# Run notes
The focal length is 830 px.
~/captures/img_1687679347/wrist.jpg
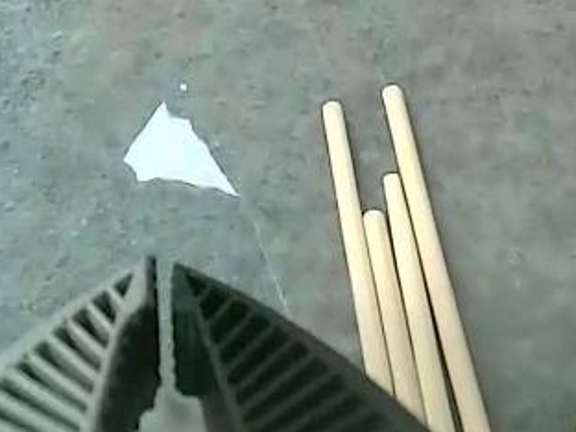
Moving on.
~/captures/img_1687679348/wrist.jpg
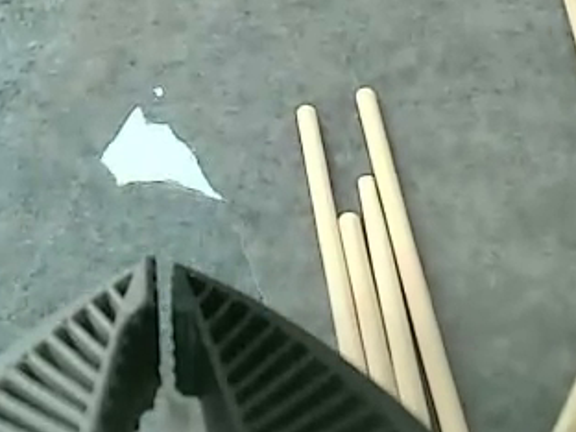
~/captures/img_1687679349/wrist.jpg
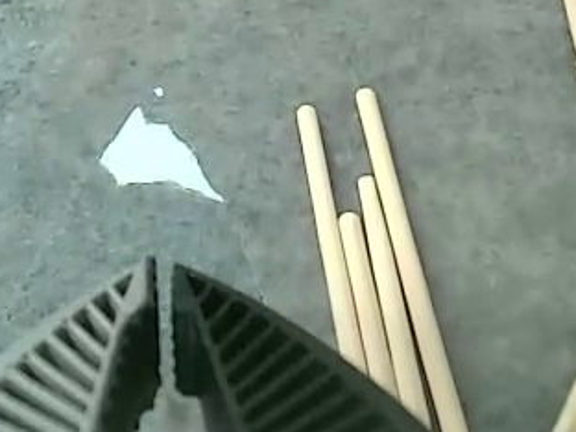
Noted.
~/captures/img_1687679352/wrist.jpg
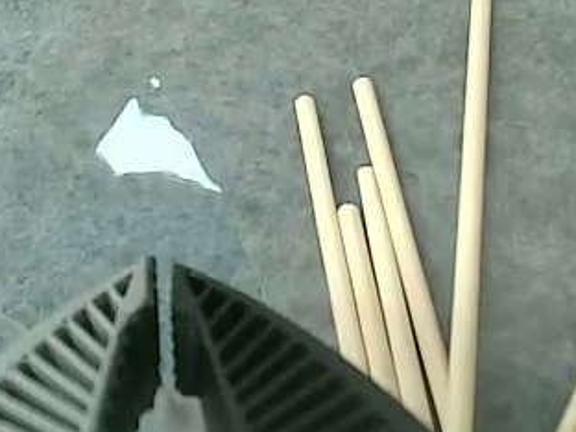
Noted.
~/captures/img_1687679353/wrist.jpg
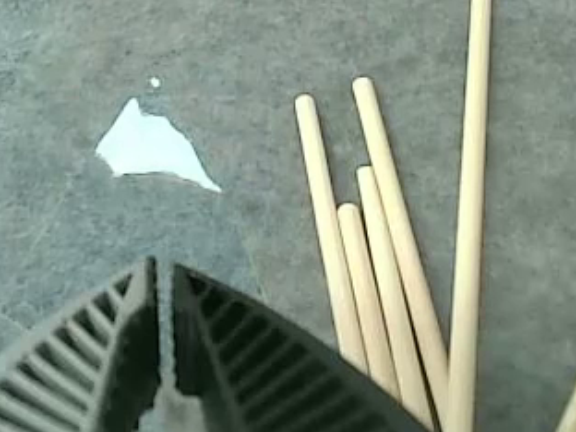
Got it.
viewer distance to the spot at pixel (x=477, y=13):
242 millimeters
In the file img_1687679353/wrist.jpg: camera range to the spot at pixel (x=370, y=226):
215 millimeters
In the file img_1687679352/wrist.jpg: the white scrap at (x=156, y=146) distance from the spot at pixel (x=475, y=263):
94 millimeters
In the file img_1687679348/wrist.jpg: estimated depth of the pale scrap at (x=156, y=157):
241 millimeters
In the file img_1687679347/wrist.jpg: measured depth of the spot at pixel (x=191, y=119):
246 millimeters
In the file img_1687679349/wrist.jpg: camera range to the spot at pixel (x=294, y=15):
260 millimeters
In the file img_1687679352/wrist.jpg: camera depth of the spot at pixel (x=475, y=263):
208 millimeters
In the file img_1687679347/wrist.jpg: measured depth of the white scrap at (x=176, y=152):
241 millimeters
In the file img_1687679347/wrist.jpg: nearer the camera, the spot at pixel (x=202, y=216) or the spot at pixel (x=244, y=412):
the spot at pixel (x=244, y=412)
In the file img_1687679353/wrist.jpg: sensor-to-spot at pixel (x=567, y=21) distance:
240 millimeters
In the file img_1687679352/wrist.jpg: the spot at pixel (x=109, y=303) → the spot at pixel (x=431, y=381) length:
96 millimeters
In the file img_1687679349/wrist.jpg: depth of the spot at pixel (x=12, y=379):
103 millimeters
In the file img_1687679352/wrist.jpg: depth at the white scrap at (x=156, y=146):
237 millimeters
